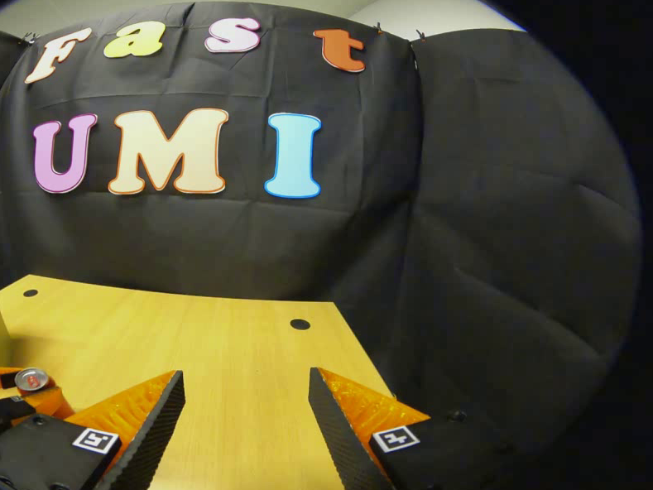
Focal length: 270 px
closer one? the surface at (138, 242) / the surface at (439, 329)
the surface at (138, 242)

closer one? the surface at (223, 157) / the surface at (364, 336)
the surface at (223, 157)

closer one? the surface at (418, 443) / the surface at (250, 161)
the surface at (418, 443)

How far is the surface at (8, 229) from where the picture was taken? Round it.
18 inches

